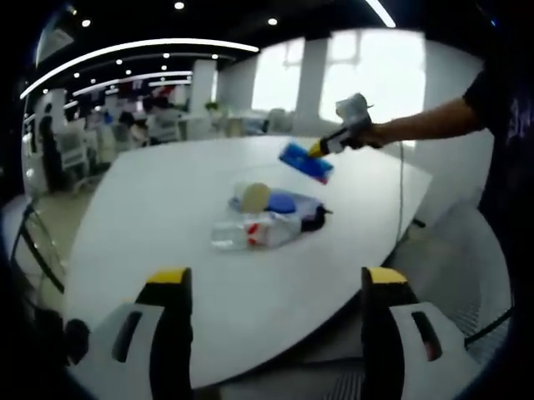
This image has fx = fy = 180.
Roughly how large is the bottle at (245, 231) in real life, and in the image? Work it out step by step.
Real size ~ 18.0 cm
Edge pixels: (212, 234), (300, 227)
Size in pixels = sqrt((300 - 212)**2 + (234 - 227)**2) = 88 px
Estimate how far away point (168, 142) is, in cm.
263.1
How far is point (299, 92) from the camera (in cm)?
303.9
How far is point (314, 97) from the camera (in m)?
2.843
